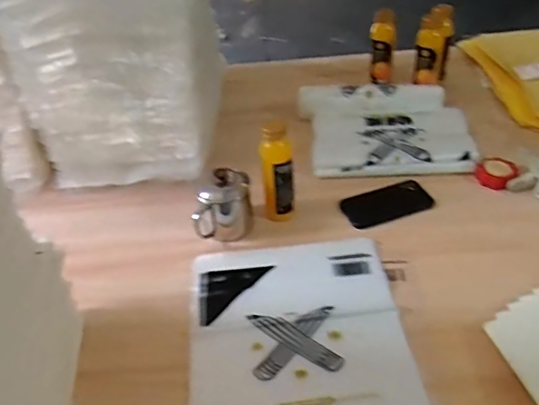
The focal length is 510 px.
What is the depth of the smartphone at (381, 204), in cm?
87.8
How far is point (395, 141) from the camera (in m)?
0.959
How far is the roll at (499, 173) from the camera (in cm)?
91.1
